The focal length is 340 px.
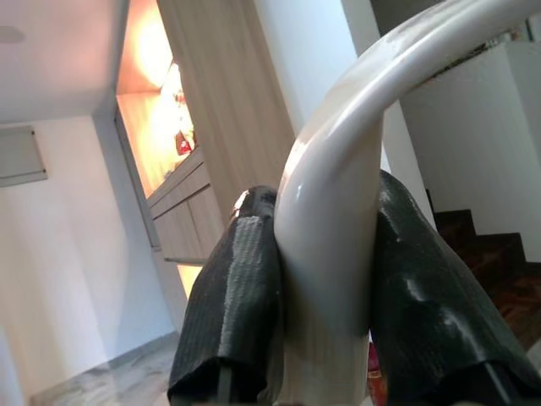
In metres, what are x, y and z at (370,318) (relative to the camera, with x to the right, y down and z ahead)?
(0.020, 0.024, 0.068)

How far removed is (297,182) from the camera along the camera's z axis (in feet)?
0.20

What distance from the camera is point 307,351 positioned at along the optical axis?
0.248 feet

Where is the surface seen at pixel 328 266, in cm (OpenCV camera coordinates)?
(1.1, 1.3, 6.4)

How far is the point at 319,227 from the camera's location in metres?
0.06

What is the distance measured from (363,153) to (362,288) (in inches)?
1.07

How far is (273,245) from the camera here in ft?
0.22

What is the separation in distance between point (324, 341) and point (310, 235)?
2.7 cm

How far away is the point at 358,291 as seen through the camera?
0.221 feet

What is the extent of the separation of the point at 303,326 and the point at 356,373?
21mm

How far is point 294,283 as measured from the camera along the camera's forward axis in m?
0.07

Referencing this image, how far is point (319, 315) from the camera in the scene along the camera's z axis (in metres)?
0.07

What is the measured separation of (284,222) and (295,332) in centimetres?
2.7

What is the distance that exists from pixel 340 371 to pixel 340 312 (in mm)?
19

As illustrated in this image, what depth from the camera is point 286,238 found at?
2.52 inches

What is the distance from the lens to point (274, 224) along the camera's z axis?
0.07m

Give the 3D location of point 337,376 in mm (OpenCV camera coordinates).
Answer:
(16, 42, 79)
